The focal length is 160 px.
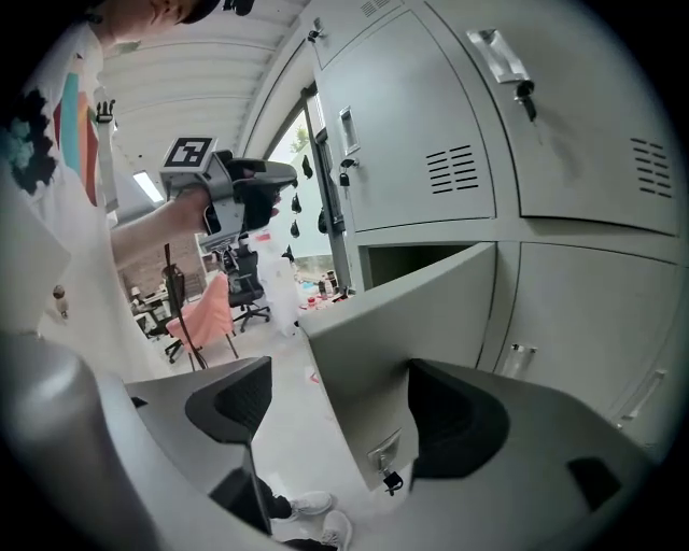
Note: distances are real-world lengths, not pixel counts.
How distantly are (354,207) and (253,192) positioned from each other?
0.657ft

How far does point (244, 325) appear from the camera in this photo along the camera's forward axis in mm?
2090

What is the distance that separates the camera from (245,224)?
21.5 centimetres

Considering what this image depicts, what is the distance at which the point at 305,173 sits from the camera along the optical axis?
5.209 ft

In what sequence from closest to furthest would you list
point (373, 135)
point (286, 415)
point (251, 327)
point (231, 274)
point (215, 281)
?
1. point (373, 135)
2. point (286, 415)
3. point (215, 281)
4. point (251, 327)
5. point (231, 274)

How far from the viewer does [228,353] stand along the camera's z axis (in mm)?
1490

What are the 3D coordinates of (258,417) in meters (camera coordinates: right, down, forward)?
(-0.043, 0.073, 0.063)

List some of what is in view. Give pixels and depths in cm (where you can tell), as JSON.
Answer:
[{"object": "pink cloth", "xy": [204, 313], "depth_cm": 119.5}, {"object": "open locker door", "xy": [398, 322]}]

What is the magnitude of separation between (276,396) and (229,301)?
1.537 m

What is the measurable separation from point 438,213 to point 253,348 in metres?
1.943

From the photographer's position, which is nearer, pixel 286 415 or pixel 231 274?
pixel 286 415

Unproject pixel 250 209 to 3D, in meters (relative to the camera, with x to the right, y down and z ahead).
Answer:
(-0.136, -0.103, 0.213)

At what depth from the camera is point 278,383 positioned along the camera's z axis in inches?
42.71

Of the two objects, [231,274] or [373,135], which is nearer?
[373,135]

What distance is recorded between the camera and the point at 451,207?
0.190m

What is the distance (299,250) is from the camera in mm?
2315

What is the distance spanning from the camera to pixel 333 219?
1.418m

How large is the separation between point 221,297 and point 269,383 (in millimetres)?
1729
